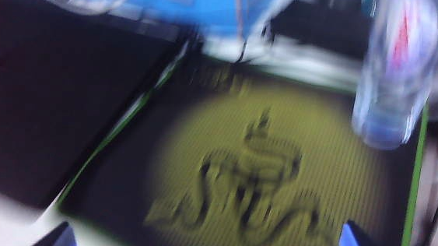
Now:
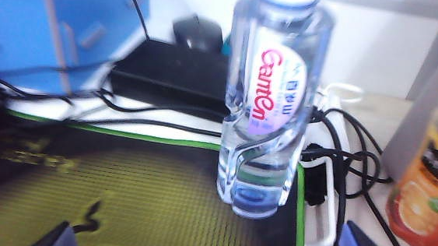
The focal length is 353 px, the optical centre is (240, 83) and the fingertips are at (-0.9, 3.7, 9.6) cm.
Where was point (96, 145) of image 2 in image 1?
[261, 82]
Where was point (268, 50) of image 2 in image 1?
[408, 14]
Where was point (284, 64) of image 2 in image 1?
[421, 27]
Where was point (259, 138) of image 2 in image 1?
[392, 87]
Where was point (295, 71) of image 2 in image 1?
[429, 33]
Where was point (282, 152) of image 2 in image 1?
[409, 99]
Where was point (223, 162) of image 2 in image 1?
[359, 104]
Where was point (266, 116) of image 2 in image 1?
[401, 69]
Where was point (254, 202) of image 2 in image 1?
[381, 138]
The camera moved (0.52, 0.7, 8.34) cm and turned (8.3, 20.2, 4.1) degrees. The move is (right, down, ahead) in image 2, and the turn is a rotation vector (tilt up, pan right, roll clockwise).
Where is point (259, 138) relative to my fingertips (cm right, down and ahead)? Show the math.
Same point in image 1: (392, 87)
Lens distortion: small
Without the rotation = (392, 87) rotated by (-8.3, -20.2, -4.1) degrees = (261, 131)
Parallax in y = 131 - 138 = -7 px, too small to triangulate
Estimated depth ≈ 21.5 cm
Right of the camera = (x - centre x) · depth / focal length = (259 - 240) · 21.5 / 353 = 1.2 cm
Down from the camera = (y - centre y) · depth / focal length = (138 - 83) · 21.5 / 353 = 3.3 cm
From the fingertips = (right, down, depth) - fingertips = (1.2, 3.3, 21.5) - (-0.9, 3.7, 9.6) = (2.1, -0.4, 11.9) cm
Between the fingers? no
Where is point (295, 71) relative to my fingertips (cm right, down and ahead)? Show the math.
Same point in image 1: (429, 33)
Lens distortion: small, but the point shifts too little to triangulate reliably
Estimated depth ≈ 18.5 cm
Right of the camera = (x - centre x) · depth / focal length = (295 - 240) · 18.5 / 353 = 2.9 cm
Down from the camera = (y - centre y) · depth / focal length = (71 - 83) · 18.5 / 353 = -0.6 cm
From the fingertips = (right, down, depth) - fingertips = (2.9, -0.6, 18.5) - (-0.9, 3.7, 9.6) = (3.8, -4.3, 8.9) cm
Between the fingers? no
